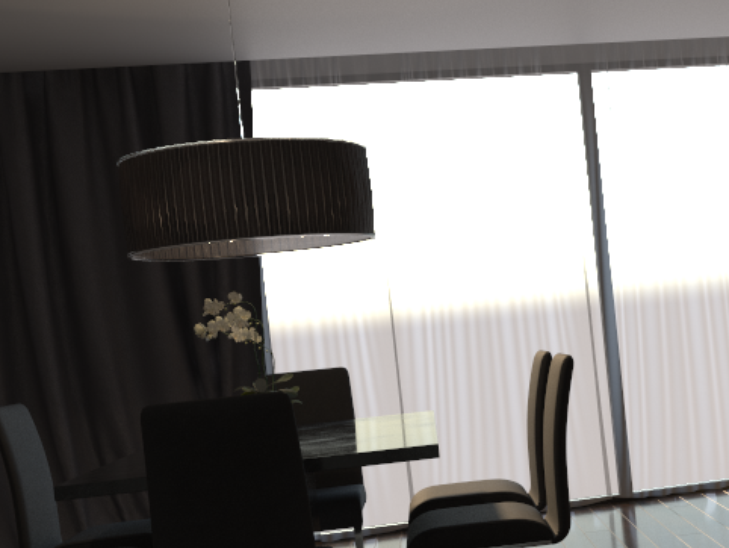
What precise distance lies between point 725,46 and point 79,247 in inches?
144

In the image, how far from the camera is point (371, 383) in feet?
24.0

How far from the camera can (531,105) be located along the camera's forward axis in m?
7.39

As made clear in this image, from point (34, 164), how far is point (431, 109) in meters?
2.03

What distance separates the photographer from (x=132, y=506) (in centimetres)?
702

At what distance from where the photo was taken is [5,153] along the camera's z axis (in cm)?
703

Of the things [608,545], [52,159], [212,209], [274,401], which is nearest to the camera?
[274,401]

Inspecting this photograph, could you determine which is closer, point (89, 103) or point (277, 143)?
point (277, 143)

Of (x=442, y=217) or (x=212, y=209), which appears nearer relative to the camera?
(x=212, y=209)

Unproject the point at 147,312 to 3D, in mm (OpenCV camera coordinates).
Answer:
(-1068, 202, 7081)

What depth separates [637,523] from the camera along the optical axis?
260 inches

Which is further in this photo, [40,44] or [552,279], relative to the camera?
[552,279]

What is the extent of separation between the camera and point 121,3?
5.69 meters

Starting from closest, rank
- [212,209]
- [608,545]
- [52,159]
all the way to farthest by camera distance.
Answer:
[212,209] < [608,545] < [52,159]

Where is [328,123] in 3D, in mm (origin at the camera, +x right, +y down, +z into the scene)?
(-172, -799, 7330)

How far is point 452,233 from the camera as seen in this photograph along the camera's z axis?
24.2 feet

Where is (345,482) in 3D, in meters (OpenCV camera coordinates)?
(-0.08, 0.87, 5.63)

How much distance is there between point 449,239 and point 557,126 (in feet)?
2.88

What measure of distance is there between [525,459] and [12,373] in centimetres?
264

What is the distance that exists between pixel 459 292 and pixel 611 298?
0.86m

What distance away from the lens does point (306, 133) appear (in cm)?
739

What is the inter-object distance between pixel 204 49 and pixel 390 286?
5.24 feet

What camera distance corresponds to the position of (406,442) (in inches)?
155
